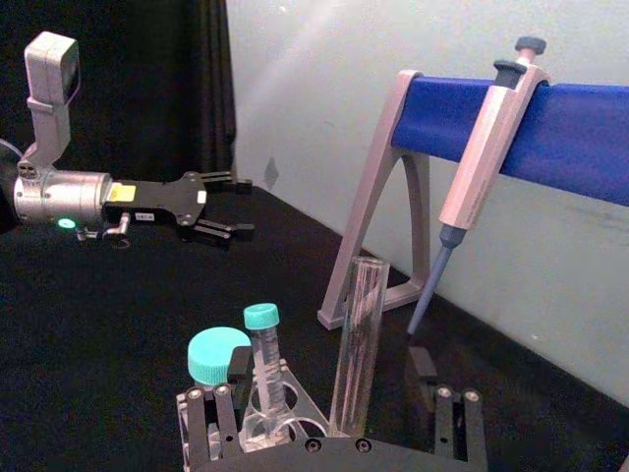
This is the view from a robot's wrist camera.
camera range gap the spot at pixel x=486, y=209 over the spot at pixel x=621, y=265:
10.4 cm
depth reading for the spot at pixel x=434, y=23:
45.4 cm
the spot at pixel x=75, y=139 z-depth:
85.4 cm
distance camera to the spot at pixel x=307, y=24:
66.7 cm
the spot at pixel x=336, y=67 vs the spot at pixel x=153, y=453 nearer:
The spot at pixel x=153, y=453
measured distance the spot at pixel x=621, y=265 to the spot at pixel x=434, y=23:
32.7 cm
